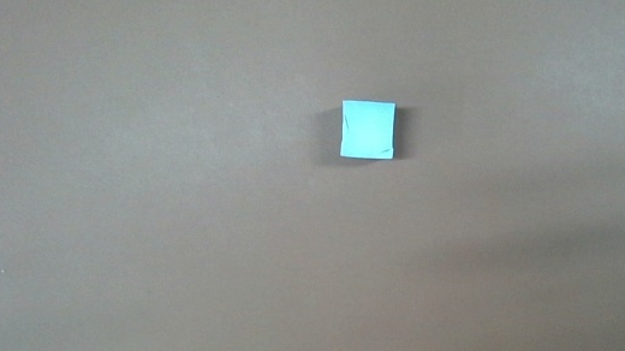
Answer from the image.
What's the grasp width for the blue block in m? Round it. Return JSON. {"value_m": 0.06}
